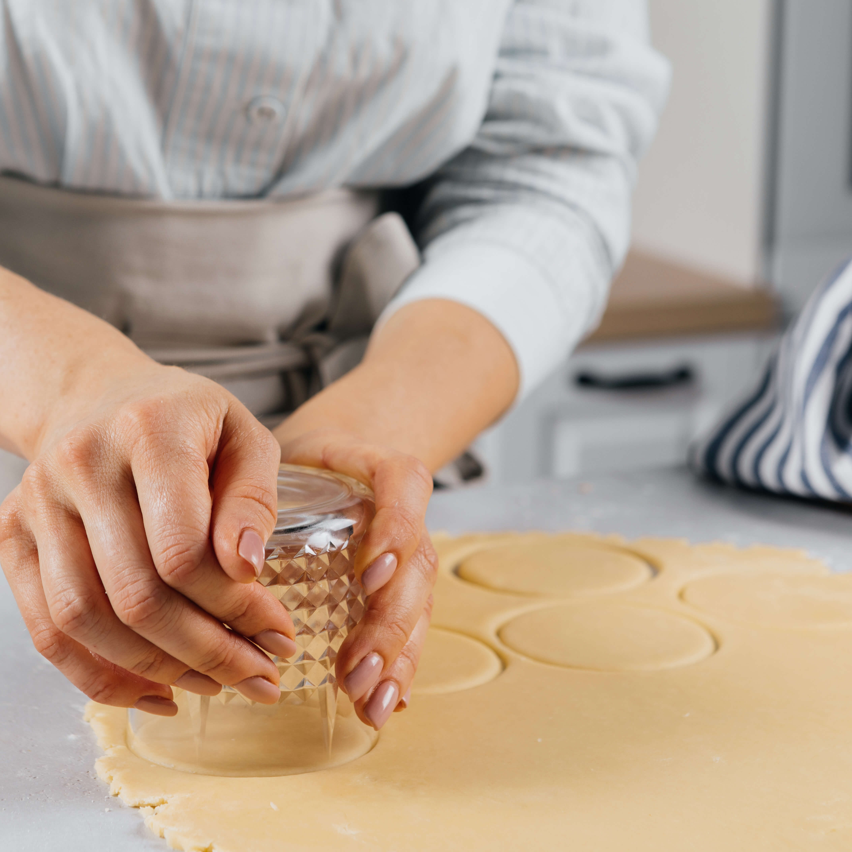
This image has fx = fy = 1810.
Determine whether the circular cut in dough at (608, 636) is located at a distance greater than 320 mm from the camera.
Yes.
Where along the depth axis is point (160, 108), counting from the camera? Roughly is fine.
749 mm.
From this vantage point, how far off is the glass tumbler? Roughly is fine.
545 mm.
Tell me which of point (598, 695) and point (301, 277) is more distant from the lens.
Point (301, 277).
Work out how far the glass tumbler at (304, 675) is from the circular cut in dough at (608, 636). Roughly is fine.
143 mm.
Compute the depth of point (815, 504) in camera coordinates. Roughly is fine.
772 mm.
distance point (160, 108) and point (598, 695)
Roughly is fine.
307 mm.
